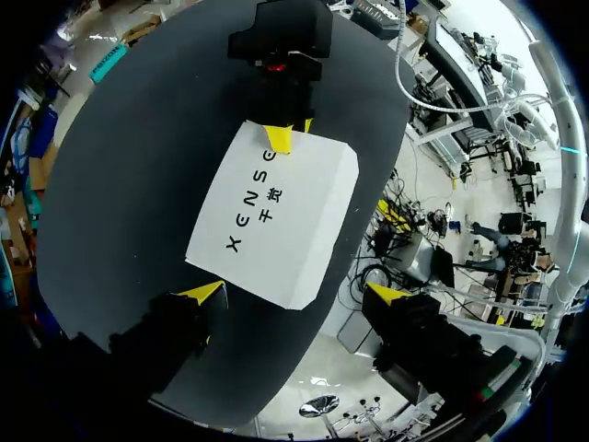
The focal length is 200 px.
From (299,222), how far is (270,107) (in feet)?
0.397

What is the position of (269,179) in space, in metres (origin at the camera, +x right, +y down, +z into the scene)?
(-0.029, -0.041, 0.207)

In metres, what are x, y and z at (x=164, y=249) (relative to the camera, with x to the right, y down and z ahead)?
(-0.193, 0.048, 0.235)

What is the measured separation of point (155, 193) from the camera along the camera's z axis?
0.233 metres

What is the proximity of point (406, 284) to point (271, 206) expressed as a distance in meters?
1.213

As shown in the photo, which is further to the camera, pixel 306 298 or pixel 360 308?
pixel 360 308

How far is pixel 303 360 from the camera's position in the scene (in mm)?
1096

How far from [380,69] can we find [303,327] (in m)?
0.595

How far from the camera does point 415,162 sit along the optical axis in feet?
4.478

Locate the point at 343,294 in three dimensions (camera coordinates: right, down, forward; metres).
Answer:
(0.269, 0.439, 1.015)

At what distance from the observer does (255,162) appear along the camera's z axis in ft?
0.706

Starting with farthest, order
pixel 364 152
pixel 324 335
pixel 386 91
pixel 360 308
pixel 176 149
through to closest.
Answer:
pixel 324 335 → pixel 360 308 → pixel 386 91 → pixel 364 152 → pixel 176 149

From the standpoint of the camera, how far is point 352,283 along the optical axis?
1.029m

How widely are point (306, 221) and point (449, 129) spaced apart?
1.521m

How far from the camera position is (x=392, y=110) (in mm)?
352

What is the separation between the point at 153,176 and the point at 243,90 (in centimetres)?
20.1

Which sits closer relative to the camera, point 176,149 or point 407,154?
point 176,149

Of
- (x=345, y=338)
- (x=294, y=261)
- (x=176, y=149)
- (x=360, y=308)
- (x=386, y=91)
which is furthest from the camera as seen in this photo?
(x=360, y=308)

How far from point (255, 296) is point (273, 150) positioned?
0.672 ft

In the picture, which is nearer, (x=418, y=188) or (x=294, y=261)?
(x=294, y=261)

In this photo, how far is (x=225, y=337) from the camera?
252 mm

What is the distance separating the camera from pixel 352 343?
86.2cm

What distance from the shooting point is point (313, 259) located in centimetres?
19.0
